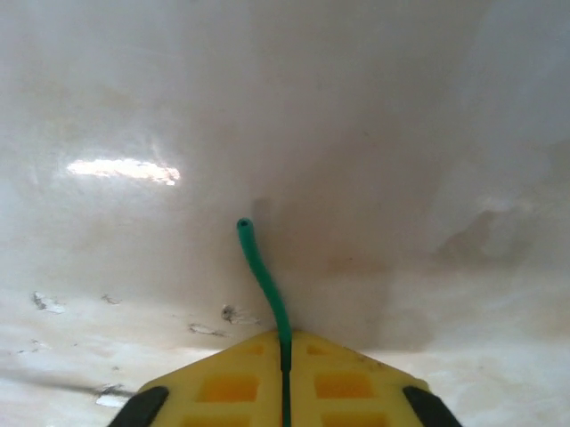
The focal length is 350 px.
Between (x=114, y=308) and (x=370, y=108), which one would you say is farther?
(x=114, y=308)

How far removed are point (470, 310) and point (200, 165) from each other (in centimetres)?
7.2

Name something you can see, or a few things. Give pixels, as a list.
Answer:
- cable (260,262)

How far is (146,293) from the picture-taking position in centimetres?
8.3

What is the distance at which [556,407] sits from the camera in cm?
10.8

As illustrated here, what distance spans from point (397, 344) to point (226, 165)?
0.214 feet

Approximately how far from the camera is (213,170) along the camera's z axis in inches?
2.59

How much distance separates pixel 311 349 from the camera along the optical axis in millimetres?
81

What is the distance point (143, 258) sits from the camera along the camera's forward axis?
78 millimetres

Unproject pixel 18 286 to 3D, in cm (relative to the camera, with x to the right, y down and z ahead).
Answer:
(-6.4, 1.6, 8.3)

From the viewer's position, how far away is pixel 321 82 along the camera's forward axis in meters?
0.057

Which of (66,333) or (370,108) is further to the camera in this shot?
(66,333)

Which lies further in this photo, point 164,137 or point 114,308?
point 114,308

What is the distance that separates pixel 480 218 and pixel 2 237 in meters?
0.101

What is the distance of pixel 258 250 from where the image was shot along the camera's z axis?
0.076m

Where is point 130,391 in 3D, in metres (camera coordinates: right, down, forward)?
(-0.047, 0.054, 0.106)

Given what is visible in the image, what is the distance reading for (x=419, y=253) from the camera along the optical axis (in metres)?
0.076

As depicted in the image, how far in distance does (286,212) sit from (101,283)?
1.88 inches
